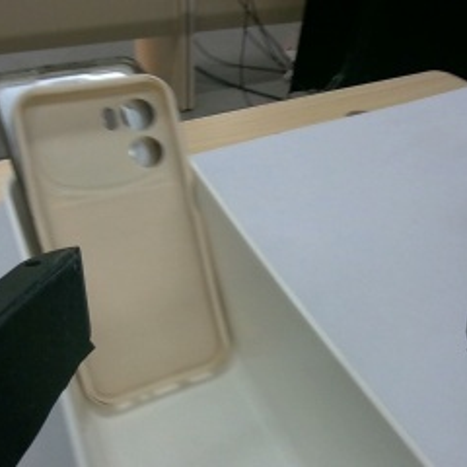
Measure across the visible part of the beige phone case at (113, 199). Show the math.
Physical span ≈ 18.0 cm
Edge pixels: (79, 74), (166, 389)
Apparent span = √((166 - 79)² + (389 - 74)²) = 327 px
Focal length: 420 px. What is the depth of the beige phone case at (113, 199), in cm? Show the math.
Depth = focal length · physical span / apparent span = 420 · 18.0 / 327 = 23.1 cm
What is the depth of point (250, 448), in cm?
22.1
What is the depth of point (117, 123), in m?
0.233
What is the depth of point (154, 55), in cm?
192.5
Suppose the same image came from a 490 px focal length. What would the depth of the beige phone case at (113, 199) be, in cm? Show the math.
Depth = focal length · physical span / apparent span = 490 · 18.0 / 327 = 27.0 cm
